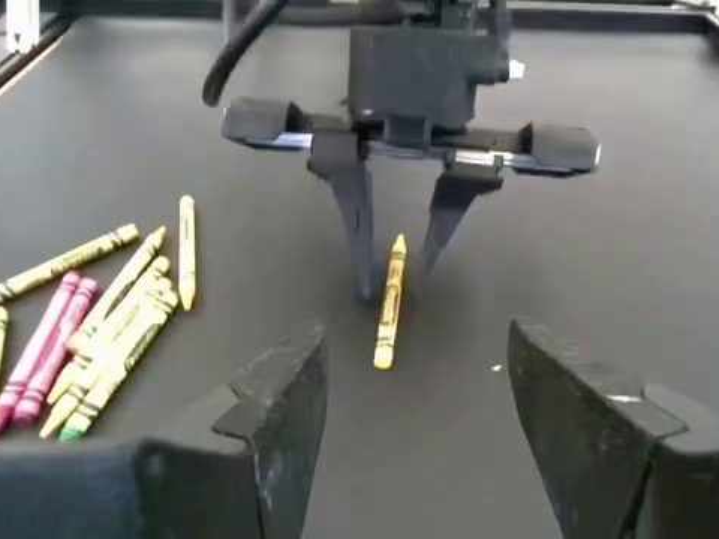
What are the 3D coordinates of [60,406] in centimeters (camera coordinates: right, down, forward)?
(-13.1, 6.0, 21.7)

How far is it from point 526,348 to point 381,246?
0.676ft

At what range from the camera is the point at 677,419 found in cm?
6.1

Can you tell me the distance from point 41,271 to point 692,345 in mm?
350

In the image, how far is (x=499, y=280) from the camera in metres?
0.278

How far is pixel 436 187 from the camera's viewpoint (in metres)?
0.240

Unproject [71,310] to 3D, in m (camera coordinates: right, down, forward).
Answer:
(-0.147, 0.021, 0.253)

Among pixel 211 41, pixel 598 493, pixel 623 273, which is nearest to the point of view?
pixel 598 493

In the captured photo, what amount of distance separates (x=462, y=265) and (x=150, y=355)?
174mm

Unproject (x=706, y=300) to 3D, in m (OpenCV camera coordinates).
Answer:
(0.195, 0.017, 0.266)

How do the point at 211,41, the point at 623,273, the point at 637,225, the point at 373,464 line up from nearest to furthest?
the point at 373,464, the point at 623,273, the point at 637,225, the point at 211,41

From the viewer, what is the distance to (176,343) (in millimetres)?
248

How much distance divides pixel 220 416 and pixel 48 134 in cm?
41.0

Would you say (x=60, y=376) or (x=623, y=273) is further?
(x=623, y=273)

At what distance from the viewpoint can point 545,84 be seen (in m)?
0.448

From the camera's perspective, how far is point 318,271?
28.3 centimetres

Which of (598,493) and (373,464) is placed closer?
(598,493)

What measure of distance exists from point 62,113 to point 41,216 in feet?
0.456

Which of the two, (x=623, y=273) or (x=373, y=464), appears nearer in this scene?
(x=373, y=464)

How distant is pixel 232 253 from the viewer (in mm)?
293

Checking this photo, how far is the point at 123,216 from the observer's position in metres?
0.317

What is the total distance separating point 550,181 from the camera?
1.127 ft

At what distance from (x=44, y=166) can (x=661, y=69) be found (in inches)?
21.80
